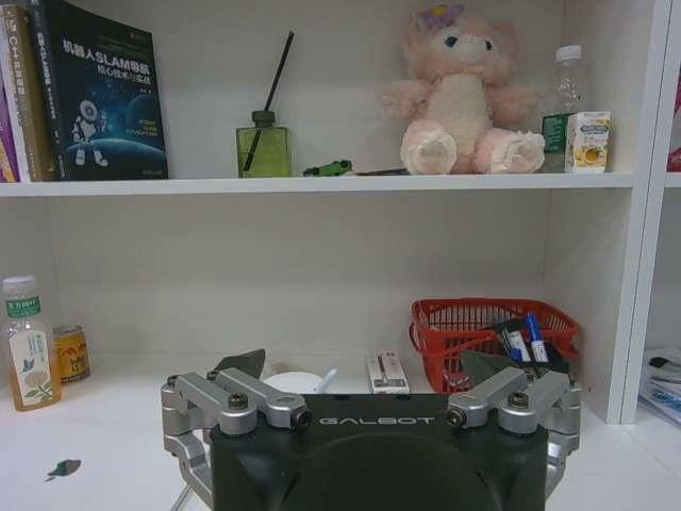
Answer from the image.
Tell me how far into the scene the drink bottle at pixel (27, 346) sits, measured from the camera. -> 61.9 centimeters
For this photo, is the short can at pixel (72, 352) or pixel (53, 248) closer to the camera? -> the short can at pixel (72, 352)
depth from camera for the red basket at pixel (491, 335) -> 61.3 centimeters
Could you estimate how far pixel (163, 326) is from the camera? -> 84.3 centimeters
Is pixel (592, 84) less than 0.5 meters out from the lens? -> no
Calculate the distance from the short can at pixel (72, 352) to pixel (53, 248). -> 24.0 centimeters
